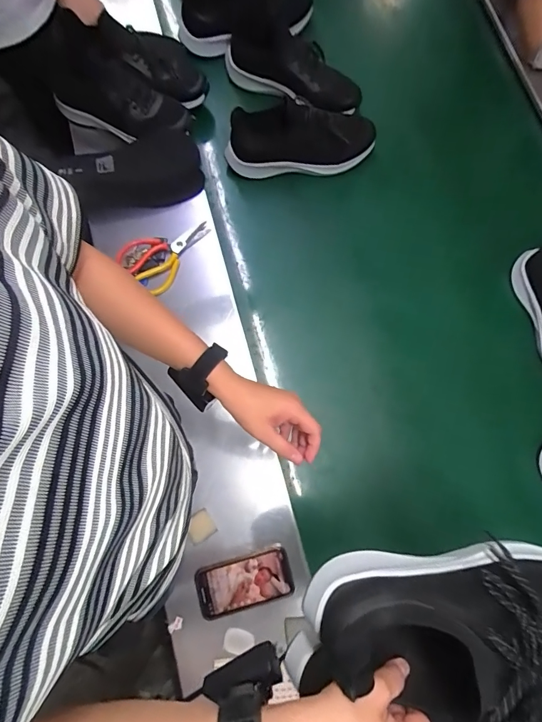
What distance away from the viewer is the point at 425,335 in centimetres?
86.2

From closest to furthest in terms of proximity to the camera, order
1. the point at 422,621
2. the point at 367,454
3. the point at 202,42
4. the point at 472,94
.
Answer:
the point at 422,621 < the point at 367,454 < the point at 202,42 < the point at 472,94

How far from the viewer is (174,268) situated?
777 millimetres

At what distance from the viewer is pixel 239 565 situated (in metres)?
0.644

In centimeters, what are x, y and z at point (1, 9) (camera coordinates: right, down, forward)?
(-53.0, -69.3, 77.5)

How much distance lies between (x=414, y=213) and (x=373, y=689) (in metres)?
0.902

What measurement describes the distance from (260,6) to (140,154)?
41.4 centimetres

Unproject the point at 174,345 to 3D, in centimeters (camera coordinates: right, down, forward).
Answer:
(-10.7, -1.8, 44.0)

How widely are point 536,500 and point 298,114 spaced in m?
0.819

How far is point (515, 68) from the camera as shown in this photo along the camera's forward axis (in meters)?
0.976

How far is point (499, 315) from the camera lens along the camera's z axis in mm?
837

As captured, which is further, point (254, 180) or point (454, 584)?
point (254, 180)

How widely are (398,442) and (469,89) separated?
109.9 cm

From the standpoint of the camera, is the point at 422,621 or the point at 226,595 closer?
the point at 422,621

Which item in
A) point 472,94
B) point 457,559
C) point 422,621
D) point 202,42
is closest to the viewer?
point 422,621

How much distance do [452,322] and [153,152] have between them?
723 millimetres

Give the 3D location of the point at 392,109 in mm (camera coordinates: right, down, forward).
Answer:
(437, -906, 1420)

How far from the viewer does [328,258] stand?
0.926 meters

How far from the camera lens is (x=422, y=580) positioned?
0.379m

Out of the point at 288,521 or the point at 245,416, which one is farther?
the point at 288,521

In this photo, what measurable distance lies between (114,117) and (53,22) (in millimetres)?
217

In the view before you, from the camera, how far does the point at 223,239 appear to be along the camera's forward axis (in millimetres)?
813

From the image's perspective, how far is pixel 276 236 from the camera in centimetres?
92.6
